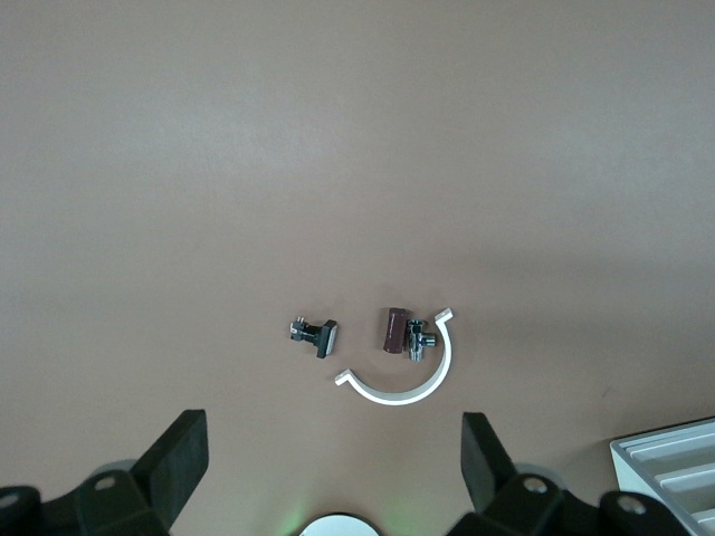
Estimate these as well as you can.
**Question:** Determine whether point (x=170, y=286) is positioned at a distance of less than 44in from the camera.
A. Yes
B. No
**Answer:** A

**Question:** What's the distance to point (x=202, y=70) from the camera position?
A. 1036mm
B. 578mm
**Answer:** B

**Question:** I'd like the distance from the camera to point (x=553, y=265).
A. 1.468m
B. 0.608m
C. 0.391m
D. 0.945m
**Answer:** B

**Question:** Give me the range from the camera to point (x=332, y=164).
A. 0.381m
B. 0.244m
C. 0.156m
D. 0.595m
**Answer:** D

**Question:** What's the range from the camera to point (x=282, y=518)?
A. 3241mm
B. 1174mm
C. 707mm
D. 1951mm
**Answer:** C

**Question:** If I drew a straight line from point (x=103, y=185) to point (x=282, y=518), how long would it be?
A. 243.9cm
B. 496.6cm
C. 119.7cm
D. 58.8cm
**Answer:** D

